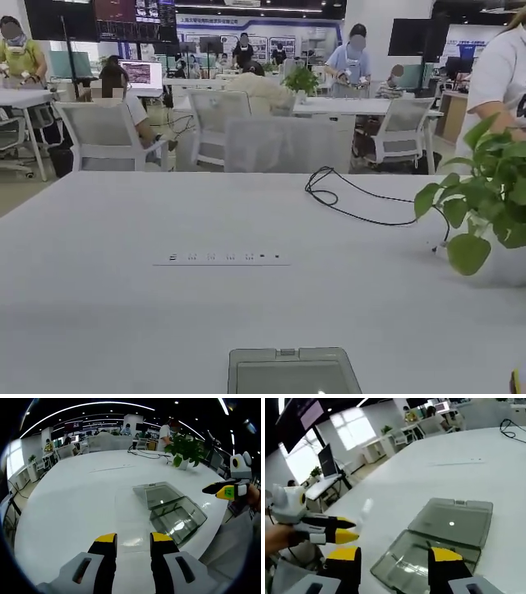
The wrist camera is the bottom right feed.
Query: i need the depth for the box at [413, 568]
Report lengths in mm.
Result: 228 mm
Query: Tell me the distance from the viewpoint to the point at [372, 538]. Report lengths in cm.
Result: 36 cm
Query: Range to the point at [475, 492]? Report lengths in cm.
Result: 31 cm
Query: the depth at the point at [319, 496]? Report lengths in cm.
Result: 74 cm
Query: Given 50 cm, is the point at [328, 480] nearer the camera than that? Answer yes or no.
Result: No
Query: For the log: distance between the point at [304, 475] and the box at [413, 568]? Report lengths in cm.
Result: 472 cm
